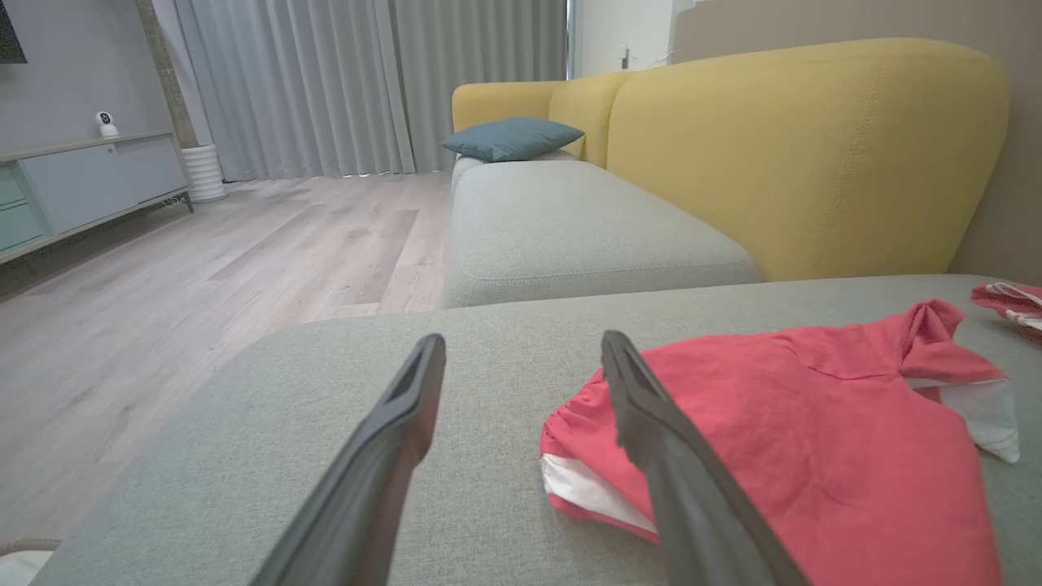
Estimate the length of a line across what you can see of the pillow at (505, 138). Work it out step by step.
Real span ~ 65.3 cm
Endpoints: (441, 143), (583, 134)
Span in pixels = sqrt((583 - 441)**2 + (143 - 134)**2) = 142 px
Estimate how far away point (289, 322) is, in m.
1.204
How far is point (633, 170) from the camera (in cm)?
133.6
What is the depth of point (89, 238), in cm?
207.1
